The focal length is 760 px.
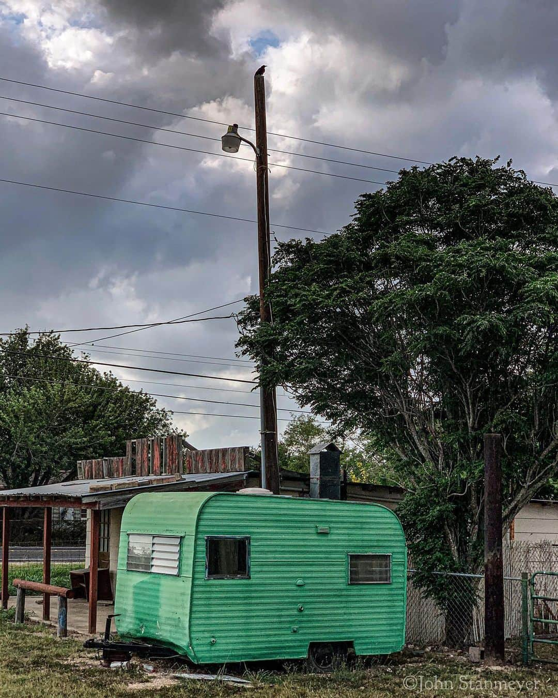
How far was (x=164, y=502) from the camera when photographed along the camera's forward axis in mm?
11500

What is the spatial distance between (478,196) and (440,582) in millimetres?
8331

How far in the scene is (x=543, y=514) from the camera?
2172cm

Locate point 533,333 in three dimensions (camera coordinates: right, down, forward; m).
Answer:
(4.97, -0.30, 14.79)

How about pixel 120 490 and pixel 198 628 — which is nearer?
pixel 198 628

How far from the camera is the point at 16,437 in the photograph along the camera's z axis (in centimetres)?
4588

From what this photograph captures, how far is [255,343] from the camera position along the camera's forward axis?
1703cm

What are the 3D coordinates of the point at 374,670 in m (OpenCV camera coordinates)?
(1.45, 4.85, 11.43)

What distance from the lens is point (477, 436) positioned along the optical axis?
1589 centimetres

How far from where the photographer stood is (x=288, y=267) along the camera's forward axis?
18.1 m

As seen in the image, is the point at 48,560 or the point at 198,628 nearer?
the point at 198,628

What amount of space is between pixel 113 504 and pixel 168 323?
11.1 meters

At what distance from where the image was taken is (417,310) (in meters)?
14.6

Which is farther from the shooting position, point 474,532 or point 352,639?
point 474,532

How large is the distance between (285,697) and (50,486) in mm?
13650

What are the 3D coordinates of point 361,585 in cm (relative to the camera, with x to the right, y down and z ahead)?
(129, 368, 1181)

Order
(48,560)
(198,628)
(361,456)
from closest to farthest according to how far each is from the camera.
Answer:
(198,628)
(48,560)
(361,456)

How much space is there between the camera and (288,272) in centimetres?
1748

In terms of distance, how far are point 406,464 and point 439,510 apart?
1.77 meters

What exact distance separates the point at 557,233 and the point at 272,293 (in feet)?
20.3

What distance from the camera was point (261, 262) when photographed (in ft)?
53.3

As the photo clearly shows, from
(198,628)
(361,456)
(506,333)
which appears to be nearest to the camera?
(198,628)

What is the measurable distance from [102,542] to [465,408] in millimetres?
10508
